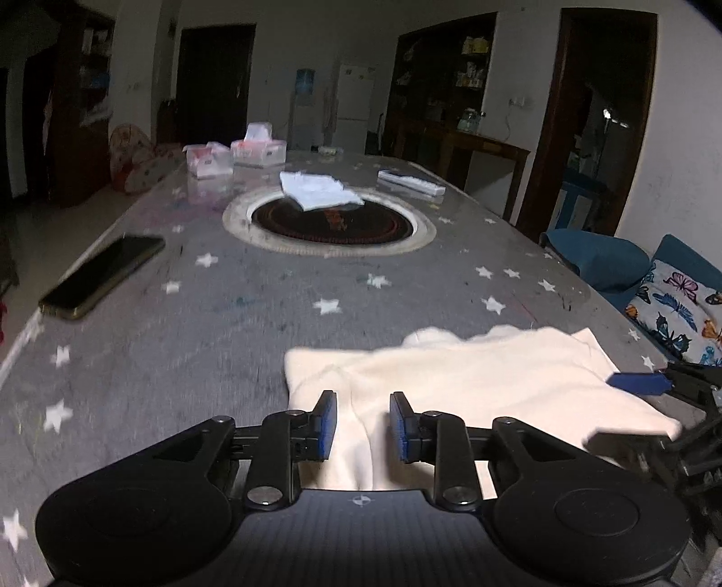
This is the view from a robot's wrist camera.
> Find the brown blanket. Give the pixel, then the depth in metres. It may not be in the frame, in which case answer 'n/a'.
n/a
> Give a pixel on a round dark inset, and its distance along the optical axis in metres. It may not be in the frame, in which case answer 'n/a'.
[332, 221], 0.471 m
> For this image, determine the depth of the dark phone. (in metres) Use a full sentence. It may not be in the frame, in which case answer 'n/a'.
The estimated depth of the dark phone from the camera is 0.265 m.
